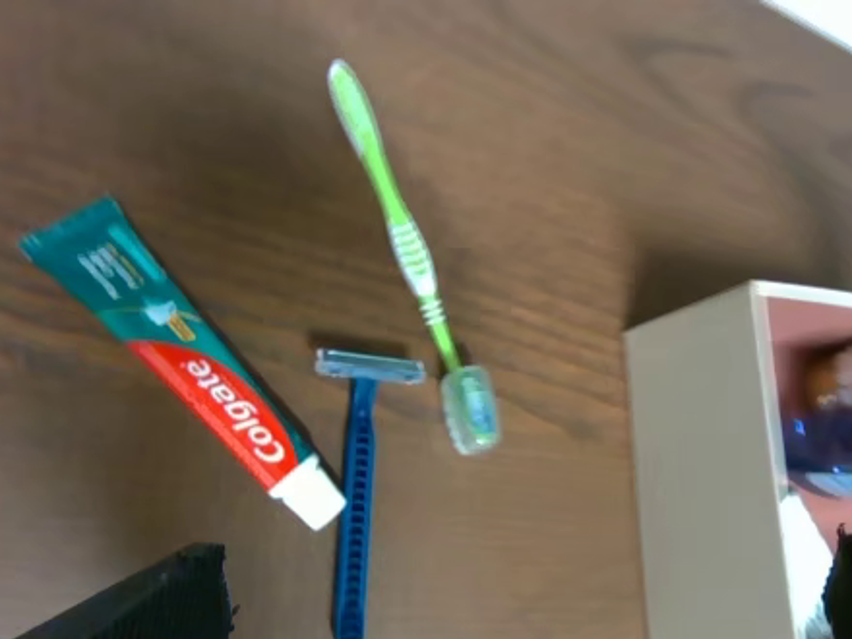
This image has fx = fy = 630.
[request] Viewed in portrait after an anticlockwise quarter-turn, does the toothpaste tube at 91,252 lie toward the bottom or top?
[reply] bottom
[request] Suppose the toothpaste tube at 91,252 is moved to where the blue razor at 366,368 now sits. Which way does it go in the image, right or left?
[reply] right
